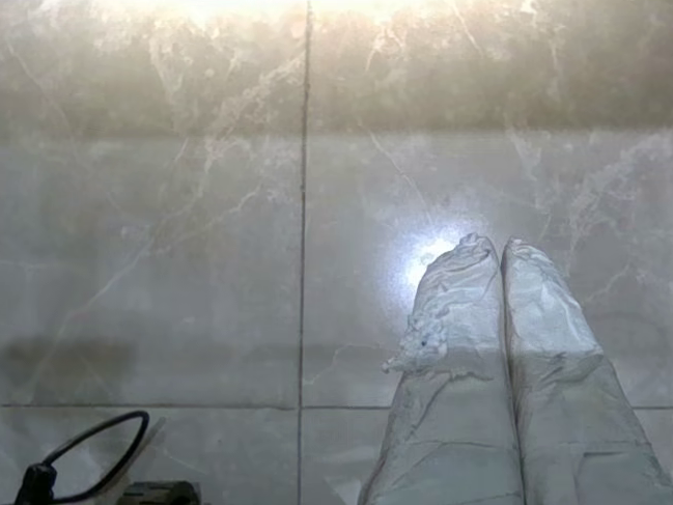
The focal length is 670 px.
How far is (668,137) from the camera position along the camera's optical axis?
791 mm

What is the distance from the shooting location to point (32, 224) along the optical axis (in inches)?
35.99

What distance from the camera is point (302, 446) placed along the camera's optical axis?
808mm

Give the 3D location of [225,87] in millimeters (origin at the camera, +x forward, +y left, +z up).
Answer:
(900, 136, 208)

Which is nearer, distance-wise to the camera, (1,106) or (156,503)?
(156,503)

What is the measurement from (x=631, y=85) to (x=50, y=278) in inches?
30.27

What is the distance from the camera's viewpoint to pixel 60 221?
90.9 centimetres

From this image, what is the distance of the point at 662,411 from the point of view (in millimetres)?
738

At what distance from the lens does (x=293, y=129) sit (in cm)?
87.6

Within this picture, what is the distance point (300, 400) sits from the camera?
0.818 metres

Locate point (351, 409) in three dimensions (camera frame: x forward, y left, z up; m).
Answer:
(0.805, -0.019, -0.190)

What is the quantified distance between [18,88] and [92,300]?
0.297 m

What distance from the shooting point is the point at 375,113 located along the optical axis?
860 millimetres

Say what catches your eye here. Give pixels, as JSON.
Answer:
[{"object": "black looped cable", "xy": [85, 446]}]

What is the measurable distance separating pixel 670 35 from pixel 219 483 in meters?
0.792

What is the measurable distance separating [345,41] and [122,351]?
0.478m

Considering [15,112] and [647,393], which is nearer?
[647,393]
